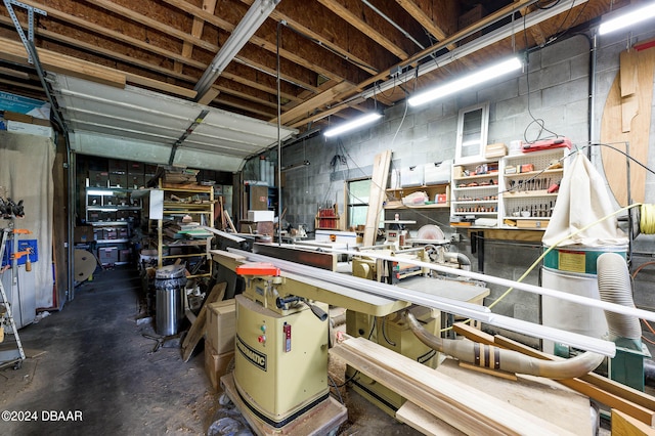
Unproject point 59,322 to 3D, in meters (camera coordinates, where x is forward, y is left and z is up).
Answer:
(3.22, 3.29, -1.29)

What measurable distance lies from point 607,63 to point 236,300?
3881 millimetres

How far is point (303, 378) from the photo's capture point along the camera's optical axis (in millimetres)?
1579

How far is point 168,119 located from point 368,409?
3923 mm

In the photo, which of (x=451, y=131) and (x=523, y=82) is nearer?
(x=523, y=82)

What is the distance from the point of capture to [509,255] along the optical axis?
309 cm

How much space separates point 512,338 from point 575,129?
237 cm

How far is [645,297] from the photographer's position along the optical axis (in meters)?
2.34

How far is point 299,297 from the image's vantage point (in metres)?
1.47

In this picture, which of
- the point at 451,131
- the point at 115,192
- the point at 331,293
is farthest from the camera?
the point at 115,192

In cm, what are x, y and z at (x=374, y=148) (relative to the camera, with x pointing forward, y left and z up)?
(462, -82, 122)

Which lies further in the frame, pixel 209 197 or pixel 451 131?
pixel 209 197

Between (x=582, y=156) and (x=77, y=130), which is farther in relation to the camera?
(x=77, y=130)

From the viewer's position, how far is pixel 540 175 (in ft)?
9.05

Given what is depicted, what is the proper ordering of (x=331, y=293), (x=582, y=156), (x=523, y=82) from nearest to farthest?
(x=331, y=293) < (x=582, y=156) < (x=523, y=82)

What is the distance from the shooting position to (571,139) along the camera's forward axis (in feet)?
8.84

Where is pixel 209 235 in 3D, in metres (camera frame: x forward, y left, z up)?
(3.92, 1.77, -0.27)

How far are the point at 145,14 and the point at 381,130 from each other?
3.37m

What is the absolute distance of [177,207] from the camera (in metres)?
4.19

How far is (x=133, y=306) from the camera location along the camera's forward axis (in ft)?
12.4

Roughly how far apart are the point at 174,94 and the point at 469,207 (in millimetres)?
4155

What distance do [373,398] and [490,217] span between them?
2446 millimetres

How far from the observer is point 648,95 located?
2289 mm
